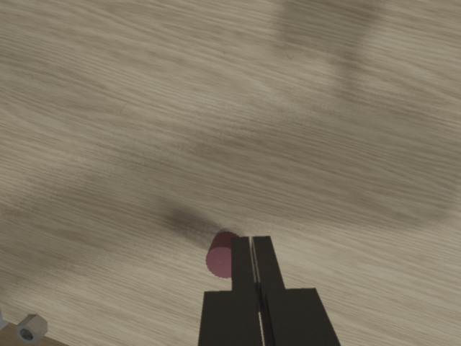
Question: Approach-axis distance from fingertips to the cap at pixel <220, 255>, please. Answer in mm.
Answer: 32

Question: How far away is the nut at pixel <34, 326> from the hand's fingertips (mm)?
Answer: 286

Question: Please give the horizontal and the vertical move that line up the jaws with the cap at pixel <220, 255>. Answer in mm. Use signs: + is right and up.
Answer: (-19, -30)

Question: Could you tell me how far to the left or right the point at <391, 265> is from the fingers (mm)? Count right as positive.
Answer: 115

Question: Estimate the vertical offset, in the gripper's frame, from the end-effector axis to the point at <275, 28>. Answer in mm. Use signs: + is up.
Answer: 127

